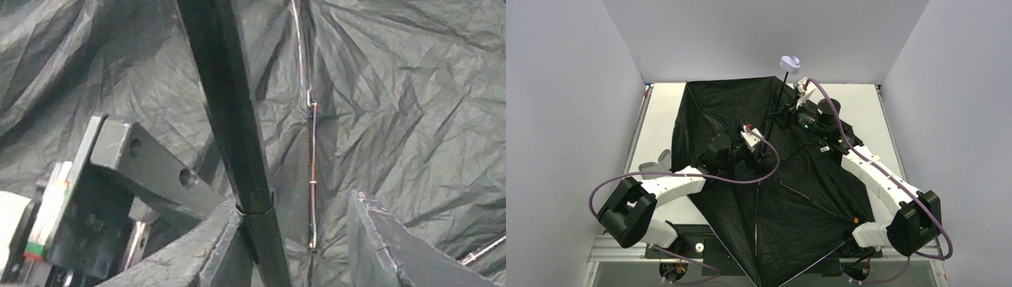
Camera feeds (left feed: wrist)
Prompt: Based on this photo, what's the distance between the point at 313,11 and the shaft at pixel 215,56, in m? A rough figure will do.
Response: Best guess: 0.43 metres.

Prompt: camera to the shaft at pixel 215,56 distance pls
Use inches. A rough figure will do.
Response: Somewhere near 3 inches.

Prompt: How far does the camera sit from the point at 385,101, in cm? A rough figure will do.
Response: Roughly 48 centimetres.

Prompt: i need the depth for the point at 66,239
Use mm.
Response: Maybe 204 millimetres.

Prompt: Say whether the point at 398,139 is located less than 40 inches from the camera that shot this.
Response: Yes

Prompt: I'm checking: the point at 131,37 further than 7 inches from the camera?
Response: Yes

